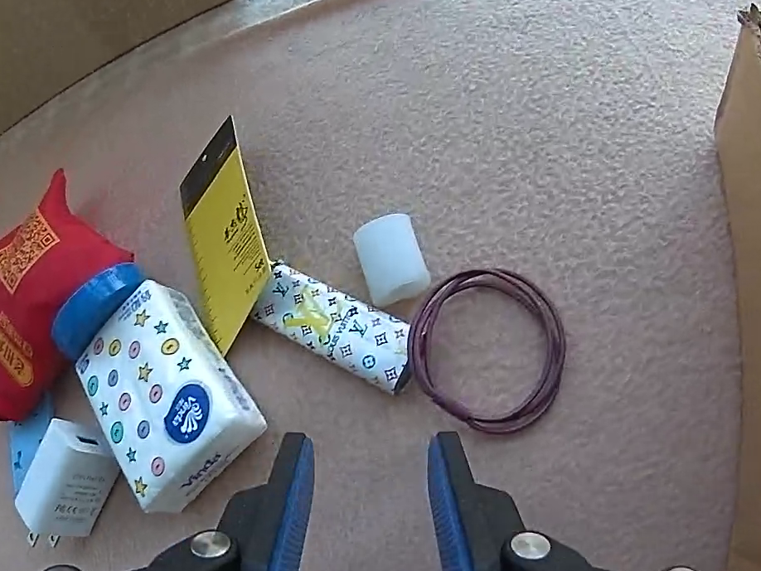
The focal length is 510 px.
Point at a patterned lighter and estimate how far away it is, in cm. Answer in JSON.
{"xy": [359, 337], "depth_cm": 16.9}
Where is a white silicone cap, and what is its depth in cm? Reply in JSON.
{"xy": [396, 274], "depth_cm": 17.3}
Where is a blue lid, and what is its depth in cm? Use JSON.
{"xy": [92, 304], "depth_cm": 18.1}
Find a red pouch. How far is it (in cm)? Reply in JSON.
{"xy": [23, 278], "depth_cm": 19.7}
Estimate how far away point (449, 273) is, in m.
0.177
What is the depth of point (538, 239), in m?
0.170
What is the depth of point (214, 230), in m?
0.206
